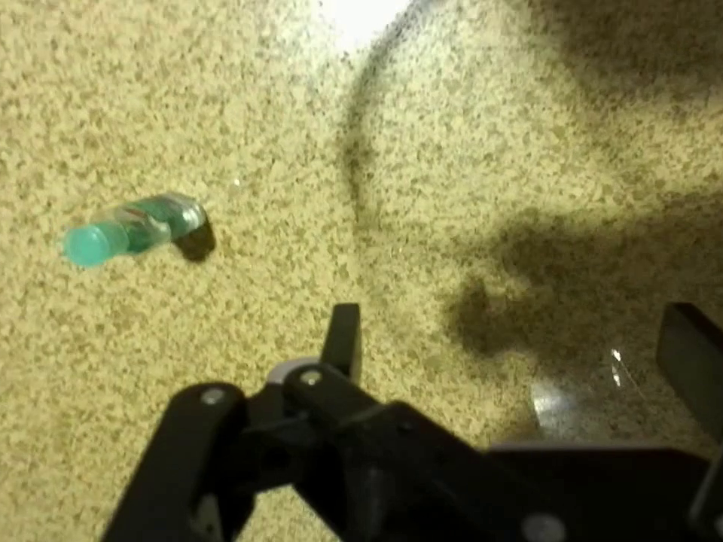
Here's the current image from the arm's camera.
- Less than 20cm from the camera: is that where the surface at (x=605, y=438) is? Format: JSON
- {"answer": false}
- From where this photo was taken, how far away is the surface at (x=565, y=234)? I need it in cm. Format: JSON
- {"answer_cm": 38.1}
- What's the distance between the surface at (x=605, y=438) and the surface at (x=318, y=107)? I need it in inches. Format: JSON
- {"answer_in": 13.1}
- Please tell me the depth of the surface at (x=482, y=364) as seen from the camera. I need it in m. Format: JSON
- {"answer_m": 0.418}
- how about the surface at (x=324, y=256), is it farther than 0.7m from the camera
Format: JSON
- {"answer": false}
